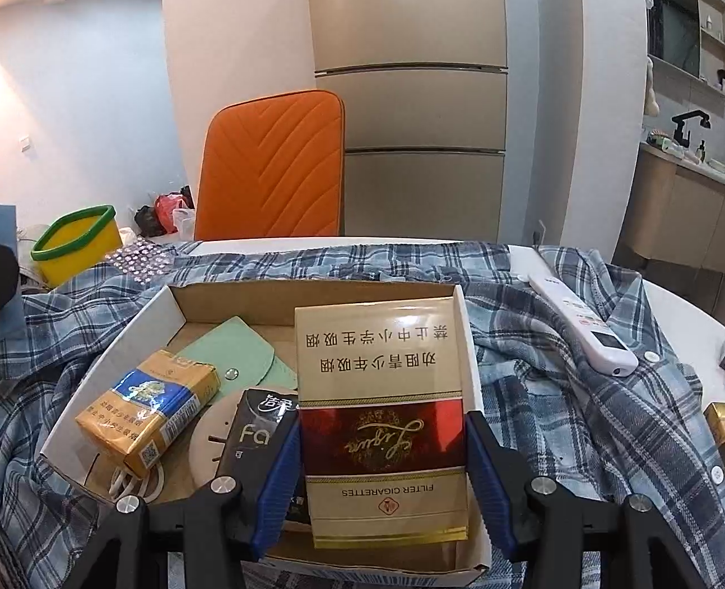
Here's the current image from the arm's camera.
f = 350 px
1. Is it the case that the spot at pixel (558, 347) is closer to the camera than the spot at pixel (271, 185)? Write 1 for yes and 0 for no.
1
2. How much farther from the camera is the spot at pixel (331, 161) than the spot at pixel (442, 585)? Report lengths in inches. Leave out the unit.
16.0
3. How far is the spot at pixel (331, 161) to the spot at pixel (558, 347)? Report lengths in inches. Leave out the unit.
16.8
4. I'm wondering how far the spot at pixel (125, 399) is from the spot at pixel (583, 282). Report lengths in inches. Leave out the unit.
14.8
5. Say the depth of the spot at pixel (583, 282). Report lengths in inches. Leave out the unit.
11.0
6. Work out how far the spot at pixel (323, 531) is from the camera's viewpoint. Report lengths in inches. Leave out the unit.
3.9
